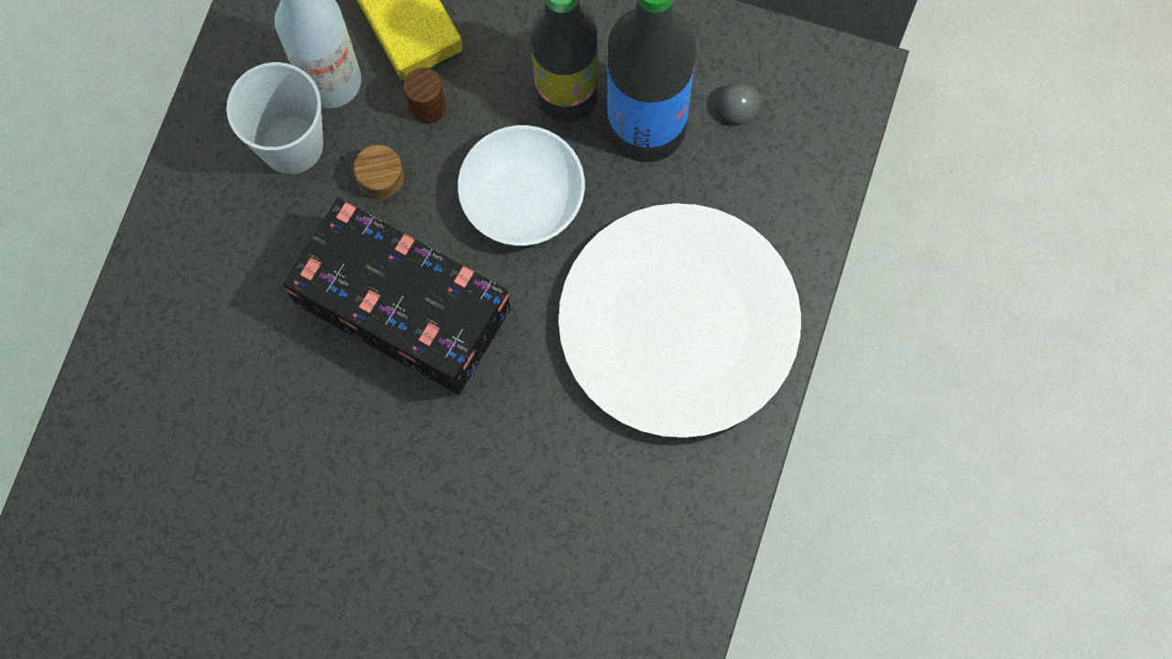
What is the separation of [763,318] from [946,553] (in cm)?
74.9

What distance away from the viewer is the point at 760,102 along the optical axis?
1.729 m

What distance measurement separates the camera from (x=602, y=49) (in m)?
1.745

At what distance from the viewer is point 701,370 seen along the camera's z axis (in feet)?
5.436

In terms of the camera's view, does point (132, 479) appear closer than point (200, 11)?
Yes

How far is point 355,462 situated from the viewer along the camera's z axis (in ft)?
5.386

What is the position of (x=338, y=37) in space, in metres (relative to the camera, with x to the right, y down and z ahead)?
(-0.222, -0.263, 1.610)

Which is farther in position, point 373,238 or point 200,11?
point 200,11

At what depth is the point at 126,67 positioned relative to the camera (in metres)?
2.469

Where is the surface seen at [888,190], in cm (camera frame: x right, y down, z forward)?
(40.7, -18.7, 241.3)

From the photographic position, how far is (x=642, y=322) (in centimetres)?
166.9

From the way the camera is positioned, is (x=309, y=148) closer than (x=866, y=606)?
Yes

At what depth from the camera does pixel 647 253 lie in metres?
1.683

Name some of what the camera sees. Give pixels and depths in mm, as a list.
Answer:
- cup (278,115): 1718 mm
- cylinder (425,95): 1675 mm

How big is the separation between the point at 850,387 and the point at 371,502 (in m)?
0.897

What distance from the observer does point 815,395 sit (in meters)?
2.341

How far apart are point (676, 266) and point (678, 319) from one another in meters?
0.052

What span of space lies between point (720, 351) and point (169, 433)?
20.20 inches
